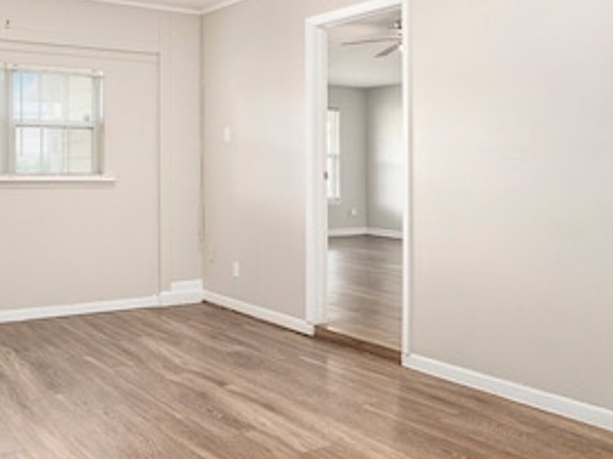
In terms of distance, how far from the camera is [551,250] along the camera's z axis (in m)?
3.56

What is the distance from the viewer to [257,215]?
5510 mm

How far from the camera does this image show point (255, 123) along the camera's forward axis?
5476 millimetres

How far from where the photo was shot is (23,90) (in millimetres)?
5259

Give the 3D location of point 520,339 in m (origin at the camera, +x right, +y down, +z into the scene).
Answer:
(1.05, 0.55, 3.69)

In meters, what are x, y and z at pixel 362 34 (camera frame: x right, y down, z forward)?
(0.57, -2.08, 7.49)

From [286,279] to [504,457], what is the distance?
252 cm

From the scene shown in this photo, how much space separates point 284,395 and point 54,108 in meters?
3.19

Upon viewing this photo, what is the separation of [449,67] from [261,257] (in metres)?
2.19

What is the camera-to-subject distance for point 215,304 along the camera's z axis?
6.02 metres

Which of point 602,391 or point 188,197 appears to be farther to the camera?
point 188,197

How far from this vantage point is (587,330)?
135 inches

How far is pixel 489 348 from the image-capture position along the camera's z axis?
384 cm

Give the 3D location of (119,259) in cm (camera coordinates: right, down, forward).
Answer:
(-159, 25, 575)

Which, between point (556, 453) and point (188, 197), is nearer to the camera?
point (556, 453)

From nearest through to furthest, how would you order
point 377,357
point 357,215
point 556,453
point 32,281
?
point 556,453
point 377,357
point 32,281
point 357,215

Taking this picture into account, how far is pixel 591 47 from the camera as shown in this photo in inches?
132

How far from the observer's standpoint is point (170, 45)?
5.91 metres

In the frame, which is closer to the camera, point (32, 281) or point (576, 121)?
point (576, 121)

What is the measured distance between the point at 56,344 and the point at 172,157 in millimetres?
2056

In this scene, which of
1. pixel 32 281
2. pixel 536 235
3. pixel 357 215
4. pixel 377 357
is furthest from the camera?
pixel 357 215

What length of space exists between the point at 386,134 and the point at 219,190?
6.33 m

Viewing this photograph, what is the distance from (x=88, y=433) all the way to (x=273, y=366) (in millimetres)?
1390
